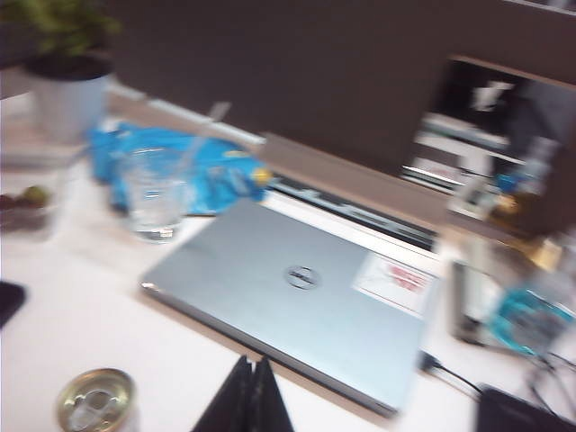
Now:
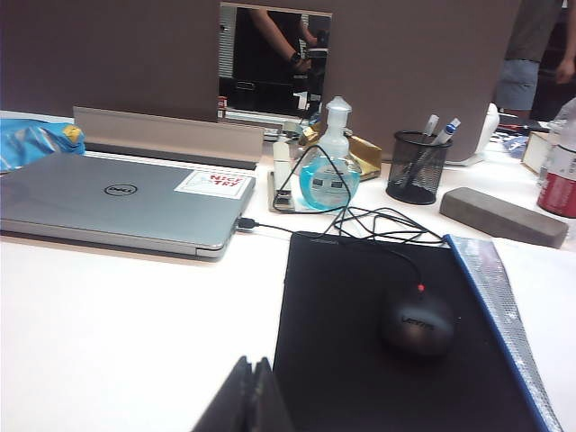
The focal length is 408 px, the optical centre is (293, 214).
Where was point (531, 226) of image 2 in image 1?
out of view
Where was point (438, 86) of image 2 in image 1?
out of view
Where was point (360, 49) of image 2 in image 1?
out of view
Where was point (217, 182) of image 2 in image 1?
[399, 281]
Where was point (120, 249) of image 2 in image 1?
[296, 371]
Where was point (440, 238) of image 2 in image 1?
out of view
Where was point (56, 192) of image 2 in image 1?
[242, 269]
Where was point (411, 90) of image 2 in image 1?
out of view
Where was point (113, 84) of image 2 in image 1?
[302, 114]
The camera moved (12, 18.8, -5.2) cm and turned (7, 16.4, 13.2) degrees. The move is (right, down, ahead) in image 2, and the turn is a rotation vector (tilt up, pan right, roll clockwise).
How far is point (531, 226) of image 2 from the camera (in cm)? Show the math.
Match in image 1: out of view, so can't triangulate
Depth by eye ≈ 55.2 cm
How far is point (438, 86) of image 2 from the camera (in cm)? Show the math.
Match in image 1: out of view, so can't triangulate
Depth by eye ≈ 77.7 cm
